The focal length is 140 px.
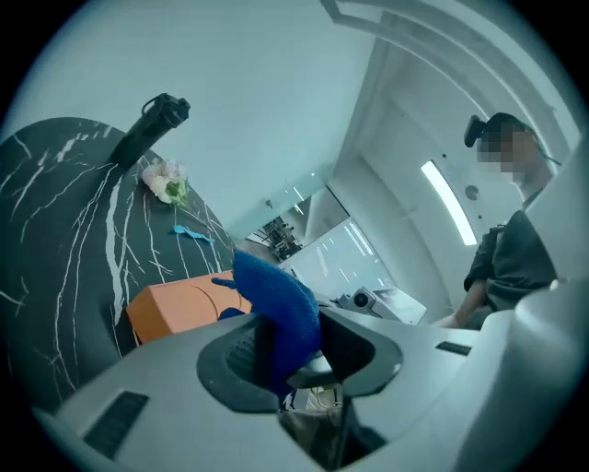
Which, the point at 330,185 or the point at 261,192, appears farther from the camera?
the point at 330,185

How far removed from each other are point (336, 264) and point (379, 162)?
2464 mm

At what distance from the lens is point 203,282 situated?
0.22m

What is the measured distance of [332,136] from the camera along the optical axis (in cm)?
172.6

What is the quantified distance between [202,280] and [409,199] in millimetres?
3523

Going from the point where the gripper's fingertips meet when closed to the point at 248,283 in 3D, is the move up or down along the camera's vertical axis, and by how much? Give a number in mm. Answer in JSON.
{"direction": "up", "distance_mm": 27}

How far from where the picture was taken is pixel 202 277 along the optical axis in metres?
0.22

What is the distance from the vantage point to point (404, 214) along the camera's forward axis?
2702 mm

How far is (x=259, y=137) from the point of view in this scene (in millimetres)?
1134

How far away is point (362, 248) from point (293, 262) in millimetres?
1512

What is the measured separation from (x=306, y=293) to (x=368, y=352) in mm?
53

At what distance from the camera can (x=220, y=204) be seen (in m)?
1.58

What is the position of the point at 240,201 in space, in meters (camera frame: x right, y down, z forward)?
(-0.766, -0.505, 1.789)

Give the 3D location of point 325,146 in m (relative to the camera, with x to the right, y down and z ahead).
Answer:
(0.427, -1.375, 1.825)

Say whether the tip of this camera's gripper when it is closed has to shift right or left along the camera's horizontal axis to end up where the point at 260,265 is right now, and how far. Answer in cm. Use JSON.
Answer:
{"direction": "left", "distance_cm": 2.9}

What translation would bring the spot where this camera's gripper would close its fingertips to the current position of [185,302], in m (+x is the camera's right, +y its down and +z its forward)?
(-0.165, 0.038, 0.045)

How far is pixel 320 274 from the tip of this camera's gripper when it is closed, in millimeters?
2819

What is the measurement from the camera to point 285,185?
2144 millimetres

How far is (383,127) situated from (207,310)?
3.42m

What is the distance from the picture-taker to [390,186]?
8.892ft

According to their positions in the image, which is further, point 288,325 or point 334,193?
point 334,193

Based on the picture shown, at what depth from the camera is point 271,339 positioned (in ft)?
0.29

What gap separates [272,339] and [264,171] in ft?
5.89

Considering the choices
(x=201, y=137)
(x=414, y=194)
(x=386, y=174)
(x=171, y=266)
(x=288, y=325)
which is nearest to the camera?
(x=288, y=325)

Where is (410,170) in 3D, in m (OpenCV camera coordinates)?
(2.190, -1.311, 2.059)

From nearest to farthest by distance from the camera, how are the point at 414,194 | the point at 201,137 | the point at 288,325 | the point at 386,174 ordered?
the point at 288,325 → the point at 201,137 → the point at 414,194 → the point at 386,174
